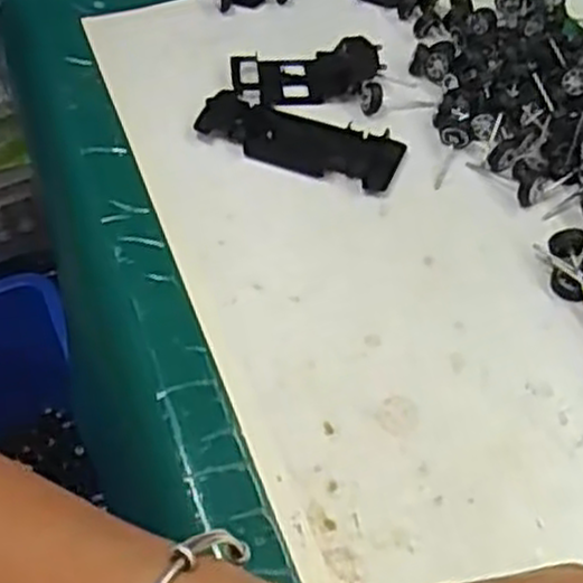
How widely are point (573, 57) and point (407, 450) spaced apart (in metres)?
0.303

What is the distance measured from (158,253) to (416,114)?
193 millimetres

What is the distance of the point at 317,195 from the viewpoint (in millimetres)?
504

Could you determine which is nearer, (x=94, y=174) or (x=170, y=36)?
(x=94, y=174)

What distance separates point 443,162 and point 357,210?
0.221 ft

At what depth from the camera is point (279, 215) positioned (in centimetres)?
49.3

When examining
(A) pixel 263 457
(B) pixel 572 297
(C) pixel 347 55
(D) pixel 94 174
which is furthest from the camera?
(C) pixel 347 55

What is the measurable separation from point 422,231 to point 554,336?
90 millimetres

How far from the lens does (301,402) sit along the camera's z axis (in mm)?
422

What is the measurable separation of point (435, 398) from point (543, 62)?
257 mm

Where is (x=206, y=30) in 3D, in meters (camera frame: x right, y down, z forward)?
(-0.060, -0.185, 0.603)

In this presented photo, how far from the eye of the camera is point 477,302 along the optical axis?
1.513ft

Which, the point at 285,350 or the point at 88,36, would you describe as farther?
the point at 88,36

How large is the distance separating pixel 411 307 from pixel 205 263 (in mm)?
110

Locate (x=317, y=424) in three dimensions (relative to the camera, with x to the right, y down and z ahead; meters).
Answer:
(0.011, 0.061, 0.415)

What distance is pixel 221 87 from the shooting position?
550 millimetres

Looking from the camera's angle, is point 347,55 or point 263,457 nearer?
point 263,457

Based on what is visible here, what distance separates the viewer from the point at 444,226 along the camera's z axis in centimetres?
49.6

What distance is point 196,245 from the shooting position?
1.560ft

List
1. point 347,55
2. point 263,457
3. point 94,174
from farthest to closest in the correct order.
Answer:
1. point 347,55
2. point 94,174
3. point 263,457

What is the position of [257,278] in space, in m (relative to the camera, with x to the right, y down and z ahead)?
(-0.018, -0.008, 0.462)

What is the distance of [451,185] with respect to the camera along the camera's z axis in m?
0.518

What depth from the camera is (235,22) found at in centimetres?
61.0
